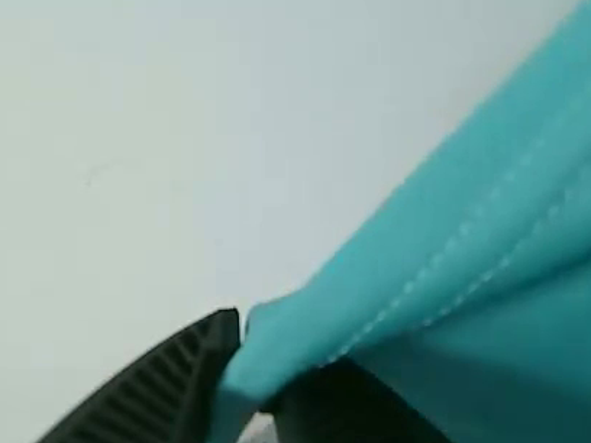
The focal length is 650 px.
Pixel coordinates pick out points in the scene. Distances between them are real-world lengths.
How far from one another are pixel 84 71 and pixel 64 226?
8.3cm

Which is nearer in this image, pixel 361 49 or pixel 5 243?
pixel 361 49

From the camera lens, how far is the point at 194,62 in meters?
0.27

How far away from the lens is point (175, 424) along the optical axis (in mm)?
98

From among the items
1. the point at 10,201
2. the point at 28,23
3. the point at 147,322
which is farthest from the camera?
the point at 147,322

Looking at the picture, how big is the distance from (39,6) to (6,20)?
15 mm

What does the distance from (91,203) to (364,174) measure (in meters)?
0.13

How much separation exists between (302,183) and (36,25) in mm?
131

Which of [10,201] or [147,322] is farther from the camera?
[147,322]

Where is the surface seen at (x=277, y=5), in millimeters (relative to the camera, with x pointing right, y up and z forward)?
(-7, 87, 262)

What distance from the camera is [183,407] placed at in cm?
10.2

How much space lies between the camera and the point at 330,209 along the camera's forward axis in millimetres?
315

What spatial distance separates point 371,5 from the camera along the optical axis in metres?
0.27

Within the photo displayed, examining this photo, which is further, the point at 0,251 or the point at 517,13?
the point at 0,251

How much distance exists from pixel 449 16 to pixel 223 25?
0.305ft

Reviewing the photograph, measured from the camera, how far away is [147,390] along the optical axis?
10.4 cm

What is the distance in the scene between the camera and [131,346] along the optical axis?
1.194 feet

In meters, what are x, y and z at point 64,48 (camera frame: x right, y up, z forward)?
(-0.095, 0.071, 0.266)

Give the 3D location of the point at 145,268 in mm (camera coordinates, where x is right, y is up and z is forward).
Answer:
(-77, -24, 333)

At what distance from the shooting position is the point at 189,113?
0.935 feet

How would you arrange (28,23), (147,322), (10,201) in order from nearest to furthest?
1. (28,23)
2. (10,201)
3. (147,322)

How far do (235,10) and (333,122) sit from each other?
65mm

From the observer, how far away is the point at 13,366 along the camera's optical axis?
368 millimetres
